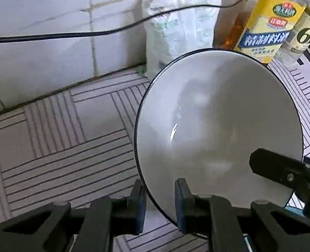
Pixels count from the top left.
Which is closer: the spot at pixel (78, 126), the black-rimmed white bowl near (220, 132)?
black-rimmed white bowl near (220, 132)

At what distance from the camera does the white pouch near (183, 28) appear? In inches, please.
12

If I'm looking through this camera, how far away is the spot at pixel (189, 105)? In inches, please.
7

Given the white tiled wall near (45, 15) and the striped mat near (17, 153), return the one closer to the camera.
white tiled wall

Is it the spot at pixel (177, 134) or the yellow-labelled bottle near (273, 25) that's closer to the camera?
spot at pixel (177, 134)

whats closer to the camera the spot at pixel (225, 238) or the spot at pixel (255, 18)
spot at pixel (225, 238)

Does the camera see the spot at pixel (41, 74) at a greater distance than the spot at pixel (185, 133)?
yes

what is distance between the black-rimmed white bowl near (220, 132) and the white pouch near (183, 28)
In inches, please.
7

